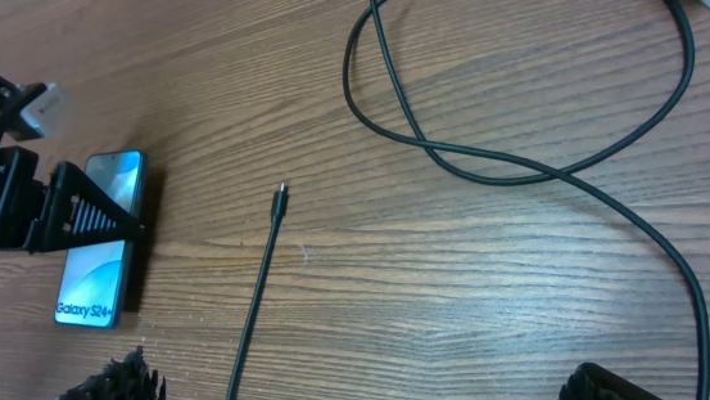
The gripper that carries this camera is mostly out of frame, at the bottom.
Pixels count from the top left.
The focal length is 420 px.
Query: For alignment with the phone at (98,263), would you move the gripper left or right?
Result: Left.
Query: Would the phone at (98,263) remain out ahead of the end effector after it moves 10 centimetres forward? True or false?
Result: True.
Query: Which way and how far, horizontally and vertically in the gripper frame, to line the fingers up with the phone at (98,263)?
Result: 23.6 centimetres left, then 10.3 centimetres down.
